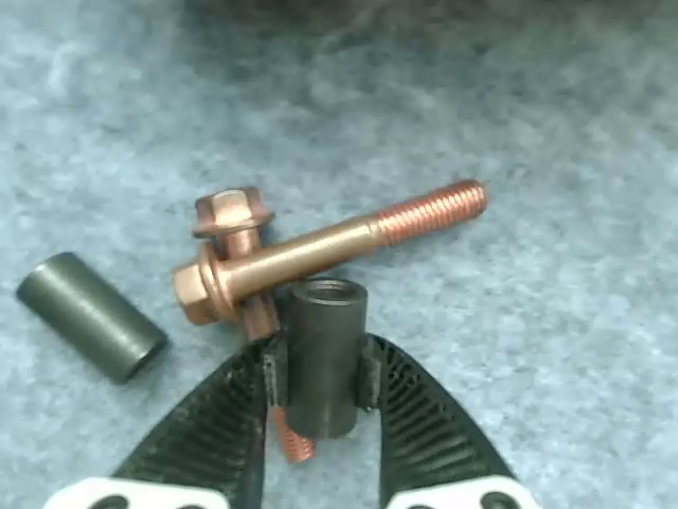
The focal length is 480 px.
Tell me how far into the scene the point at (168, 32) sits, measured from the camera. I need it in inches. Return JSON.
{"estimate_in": 4.7}
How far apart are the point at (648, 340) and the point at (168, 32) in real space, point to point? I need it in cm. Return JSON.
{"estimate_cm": 14.4}
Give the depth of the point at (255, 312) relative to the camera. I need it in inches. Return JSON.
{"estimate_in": 4.8}
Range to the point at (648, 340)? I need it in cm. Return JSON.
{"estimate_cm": 12.3}
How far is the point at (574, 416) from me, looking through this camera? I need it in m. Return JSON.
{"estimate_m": 0.128}
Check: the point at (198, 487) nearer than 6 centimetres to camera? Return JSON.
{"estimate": false}
